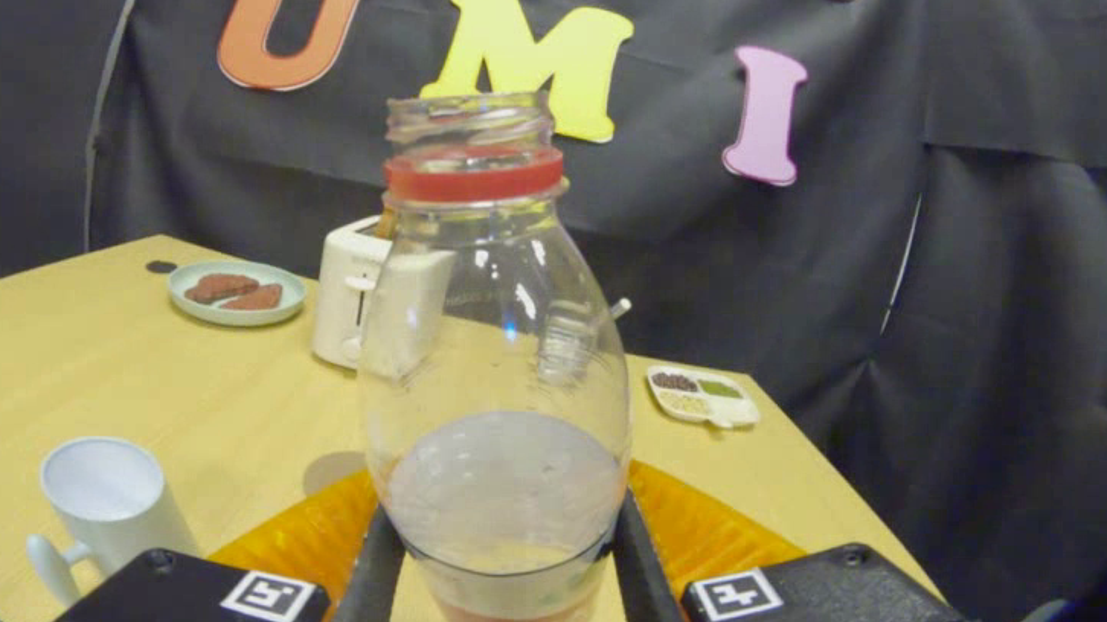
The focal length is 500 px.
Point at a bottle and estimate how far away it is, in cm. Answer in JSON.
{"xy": [493, 354], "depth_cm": 8.7}
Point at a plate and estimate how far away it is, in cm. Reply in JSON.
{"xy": [208, 311], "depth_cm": 55.5}
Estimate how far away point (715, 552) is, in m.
0.084
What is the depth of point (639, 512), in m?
0.106
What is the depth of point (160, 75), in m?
0.827
